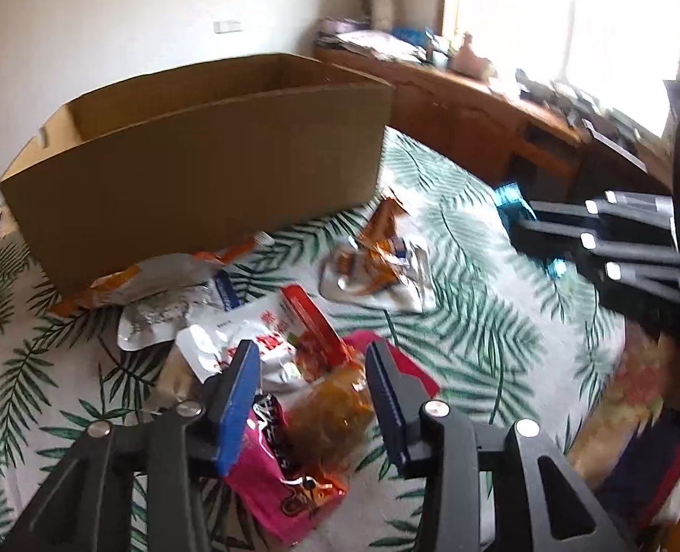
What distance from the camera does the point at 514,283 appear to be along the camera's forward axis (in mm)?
248

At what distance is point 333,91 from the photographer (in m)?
0.195

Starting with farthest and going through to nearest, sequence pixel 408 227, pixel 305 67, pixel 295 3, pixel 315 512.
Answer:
pixel 295 3, pixel 305 67, pixel 408 227, pixel 315 512

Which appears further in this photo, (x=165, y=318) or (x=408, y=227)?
(x=408, y=227)

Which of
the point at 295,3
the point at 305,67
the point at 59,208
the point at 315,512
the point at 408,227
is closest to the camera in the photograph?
the point at 315,512

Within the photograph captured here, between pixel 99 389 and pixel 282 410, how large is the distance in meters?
0.123

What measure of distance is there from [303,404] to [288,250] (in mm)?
141

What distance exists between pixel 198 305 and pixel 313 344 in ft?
0.250

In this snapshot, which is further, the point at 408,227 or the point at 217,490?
the point at 408,227

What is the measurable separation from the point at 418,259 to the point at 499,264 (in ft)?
0.287

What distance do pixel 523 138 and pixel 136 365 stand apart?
1.302m

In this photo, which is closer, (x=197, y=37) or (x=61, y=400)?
(x=61, y=400)

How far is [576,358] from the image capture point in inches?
7.70

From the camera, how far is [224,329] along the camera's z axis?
0.573 feet

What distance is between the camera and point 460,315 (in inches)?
8.65

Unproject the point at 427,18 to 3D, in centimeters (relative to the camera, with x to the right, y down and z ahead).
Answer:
(56.1, -150.7, 134.3)

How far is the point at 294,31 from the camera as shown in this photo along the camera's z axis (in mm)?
1600

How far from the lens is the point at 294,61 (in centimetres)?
32.4

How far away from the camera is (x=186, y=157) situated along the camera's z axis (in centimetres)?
17.1

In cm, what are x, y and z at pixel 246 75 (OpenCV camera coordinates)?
(-11.8, -26.3, 33.9)

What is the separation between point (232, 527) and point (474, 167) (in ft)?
4.665

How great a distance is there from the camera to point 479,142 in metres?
1.151

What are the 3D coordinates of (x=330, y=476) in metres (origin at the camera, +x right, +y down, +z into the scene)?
(-0.003, 0.095, 0.127)
